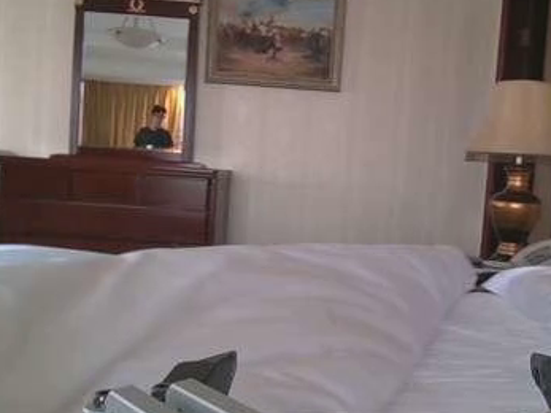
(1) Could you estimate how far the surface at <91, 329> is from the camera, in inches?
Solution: Around 22.9 inches.
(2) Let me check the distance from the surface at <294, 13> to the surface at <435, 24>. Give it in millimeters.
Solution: Straight line: 843 millimeters.
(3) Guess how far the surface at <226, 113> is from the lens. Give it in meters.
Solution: Maybe 3.776 meters.
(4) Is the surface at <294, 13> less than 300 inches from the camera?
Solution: Yes
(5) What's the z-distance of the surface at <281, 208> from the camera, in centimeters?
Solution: That's 378.3 centimeters.
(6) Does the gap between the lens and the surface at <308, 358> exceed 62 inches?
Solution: No
